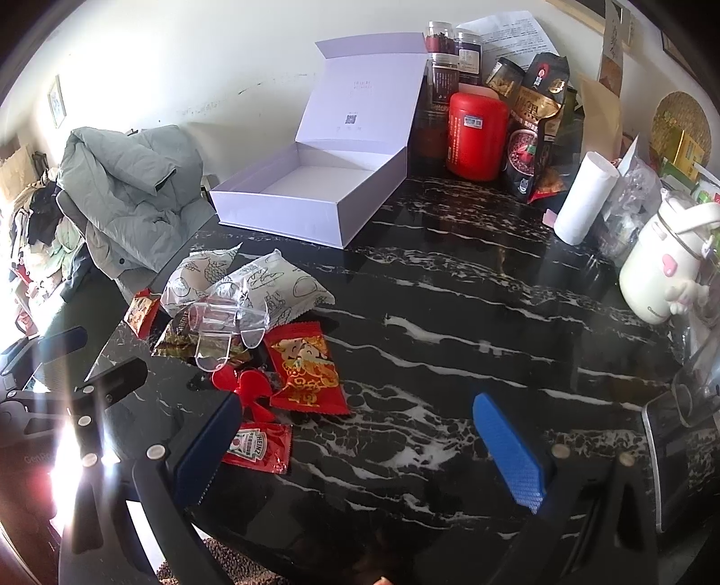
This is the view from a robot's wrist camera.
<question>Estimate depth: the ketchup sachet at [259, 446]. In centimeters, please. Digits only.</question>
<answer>17.1</answer>
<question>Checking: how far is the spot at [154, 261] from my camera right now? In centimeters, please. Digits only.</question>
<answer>60.5</answer>
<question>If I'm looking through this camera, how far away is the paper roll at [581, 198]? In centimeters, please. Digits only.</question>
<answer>25.0</answer>
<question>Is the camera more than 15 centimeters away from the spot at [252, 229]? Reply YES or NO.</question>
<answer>YES</answer>
